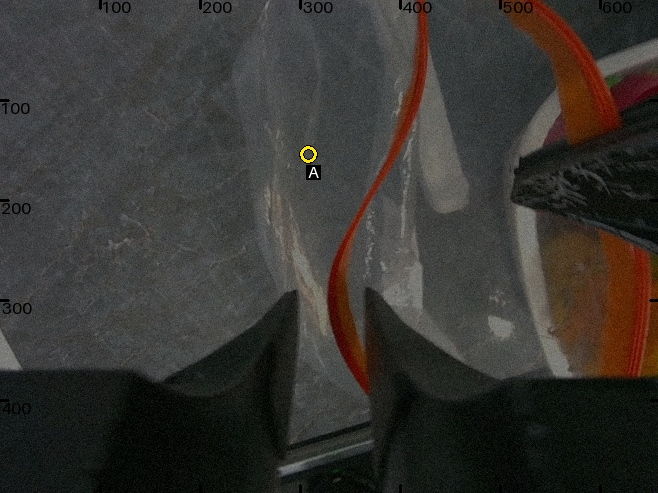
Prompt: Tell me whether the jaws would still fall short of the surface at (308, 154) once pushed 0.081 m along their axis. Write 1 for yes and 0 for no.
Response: 1

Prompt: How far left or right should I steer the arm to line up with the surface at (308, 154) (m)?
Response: Probably 0.018 m to the left.

